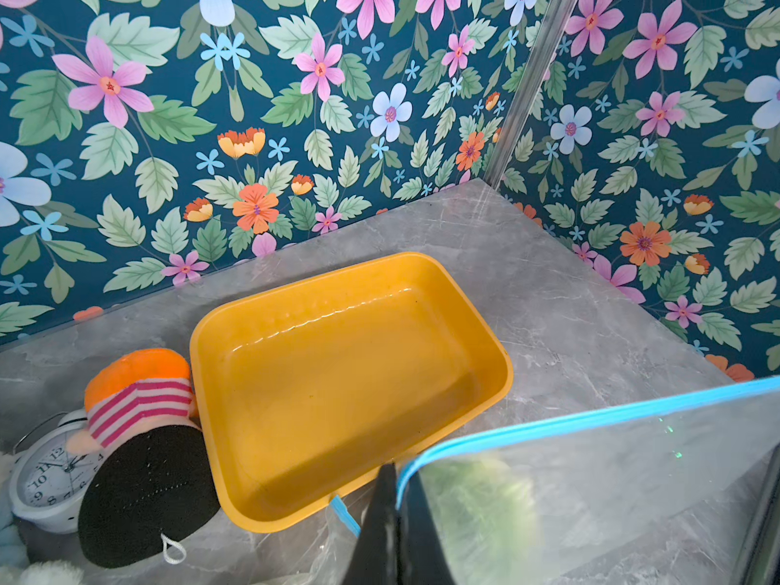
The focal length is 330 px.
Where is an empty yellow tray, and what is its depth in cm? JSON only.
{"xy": [502, 364], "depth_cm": 42.9}
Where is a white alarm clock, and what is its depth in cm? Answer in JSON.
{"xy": [47, 476], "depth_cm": 29.9}
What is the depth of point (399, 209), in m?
0.705
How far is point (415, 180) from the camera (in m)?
0.690
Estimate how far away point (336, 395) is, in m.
0.430
